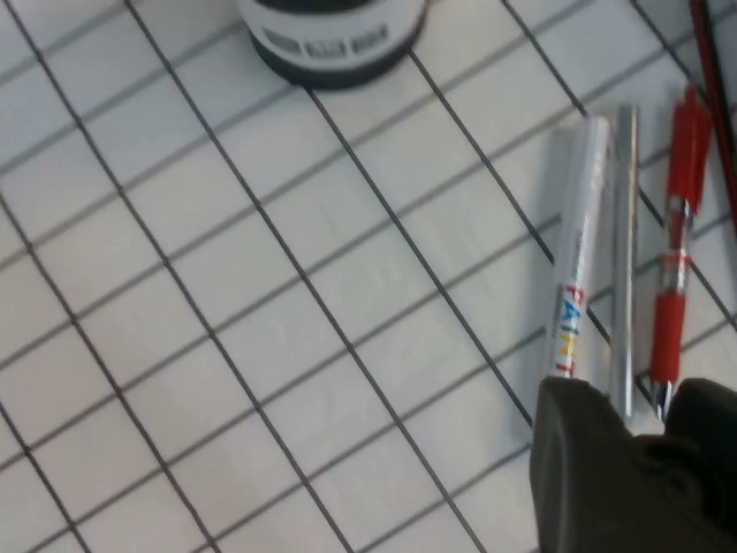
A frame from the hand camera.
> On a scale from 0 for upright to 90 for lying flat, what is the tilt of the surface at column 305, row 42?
Roughly 2 deg
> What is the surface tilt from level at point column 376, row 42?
Roughly 88 deg
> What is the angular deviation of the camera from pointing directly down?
Roughly 7 deg
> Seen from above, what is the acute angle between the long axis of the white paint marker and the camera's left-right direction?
Roughly 80 deg
